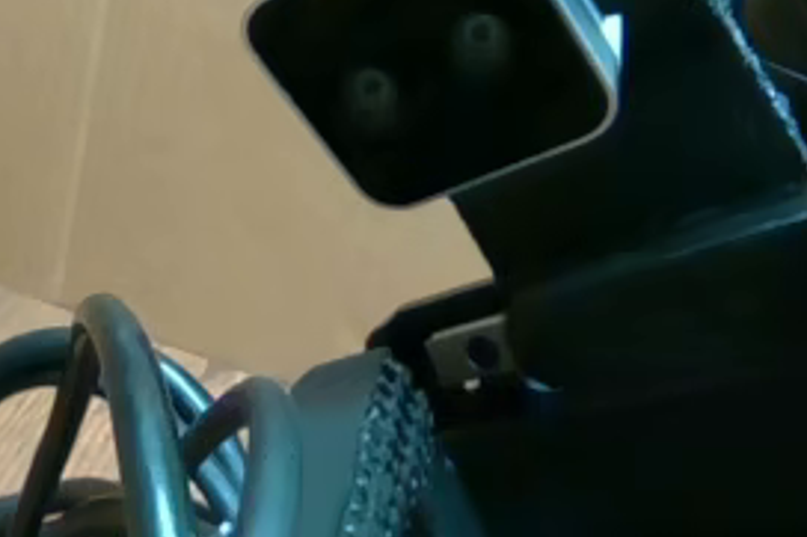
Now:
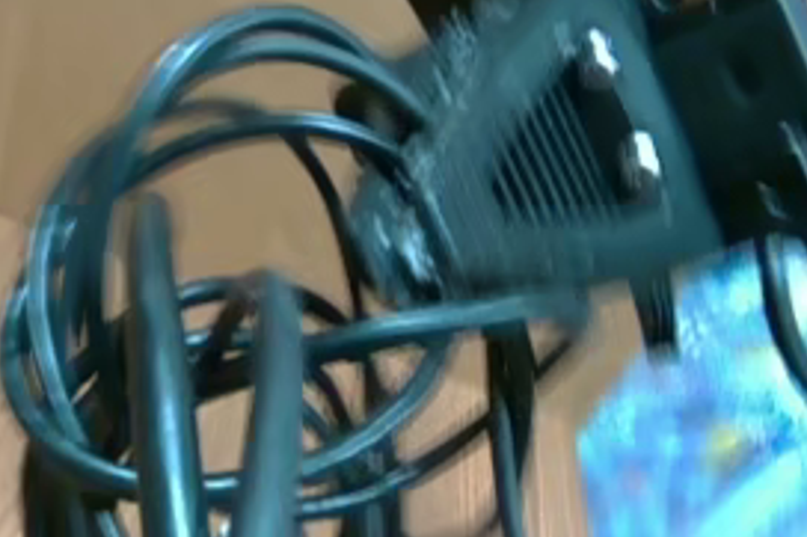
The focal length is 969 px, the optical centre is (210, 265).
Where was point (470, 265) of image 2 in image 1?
moved
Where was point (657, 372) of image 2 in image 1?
hidden
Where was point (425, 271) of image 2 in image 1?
moved
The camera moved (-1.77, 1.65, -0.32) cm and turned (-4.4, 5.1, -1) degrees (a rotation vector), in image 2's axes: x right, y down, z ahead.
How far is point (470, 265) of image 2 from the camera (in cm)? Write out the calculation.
In image 1: it moved, so can't triangulate
Depth ≈ 15.2 cm
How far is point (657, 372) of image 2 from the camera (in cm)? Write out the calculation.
In image 1: hidden, so can't triangulate
Depth ≈ 86.5 cm
